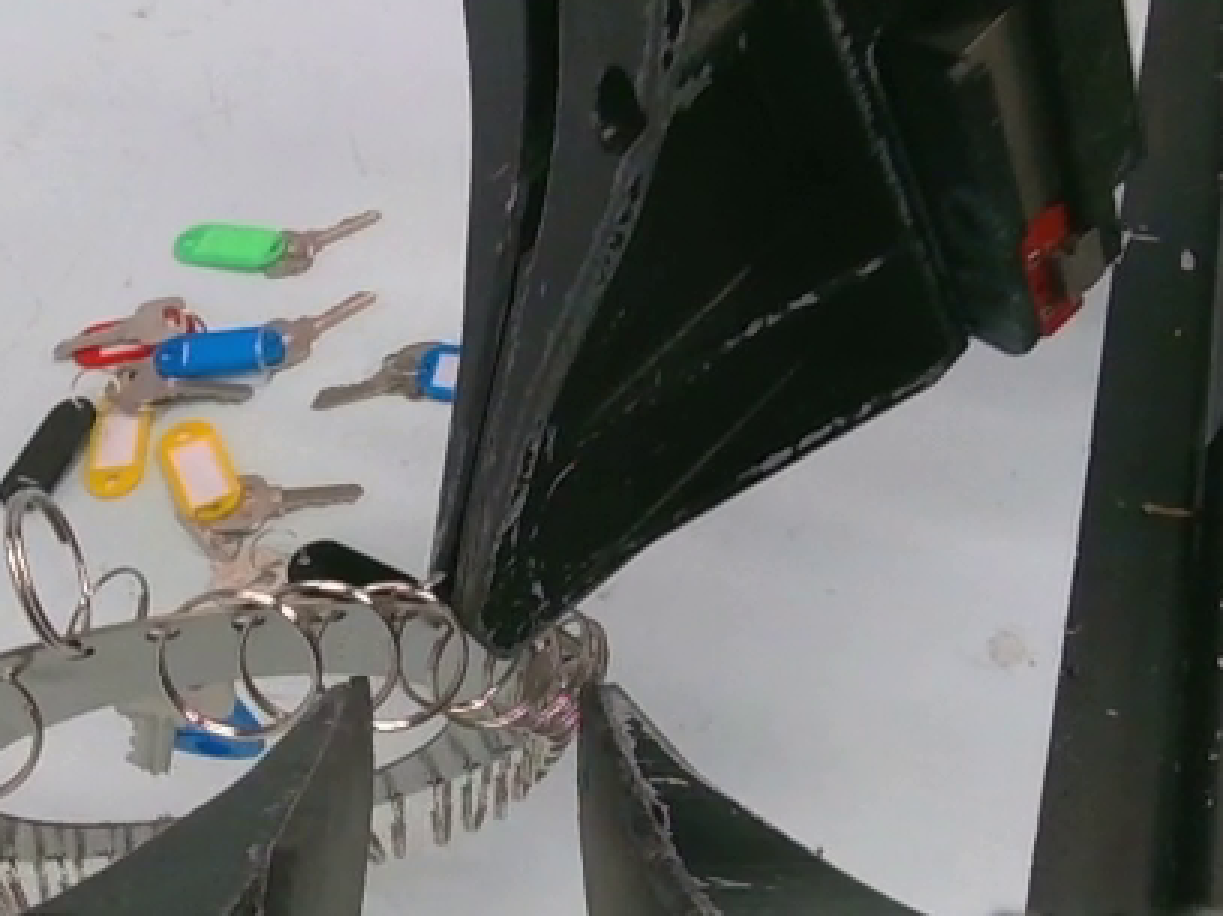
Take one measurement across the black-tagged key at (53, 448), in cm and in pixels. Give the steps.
Physical size: about 3.8 cm
Opposite edges: (26, 488), (86, 401)
Apparent size = sqrt((86 - 26)^2 + (488 - 401)^2) = 106 px
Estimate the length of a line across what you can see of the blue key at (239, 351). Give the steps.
Physical size: about 5.0 cm
Opposite edges: (154, 359), (286, 348)
Apparent size = sqrt((286 - 154)^2 + (359 - 348)^2) = 132 px
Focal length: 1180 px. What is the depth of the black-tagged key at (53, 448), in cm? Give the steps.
Distance from the camera = focal length * physical size / apparent size = 1180 * 3.8 / 106 = 42.3 cm
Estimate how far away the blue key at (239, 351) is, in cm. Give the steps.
Distance from the camera = focal length * physical size / apparent size = 1180 * 5.0 / 132 = 44.7 cm
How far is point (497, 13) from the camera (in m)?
0.142
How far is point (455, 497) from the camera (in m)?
0.168
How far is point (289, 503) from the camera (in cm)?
40.1
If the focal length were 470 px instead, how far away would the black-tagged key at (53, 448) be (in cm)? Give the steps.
Distance from the camera = focal length * physical size / apparent size = 470 * 3.8 / 106 = 16.8 cm
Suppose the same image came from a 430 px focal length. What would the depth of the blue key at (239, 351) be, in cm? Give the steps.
Distance from the camera = focal length * physical size / apparent size = 430 * 5.0 / 132 = 16.3 cm
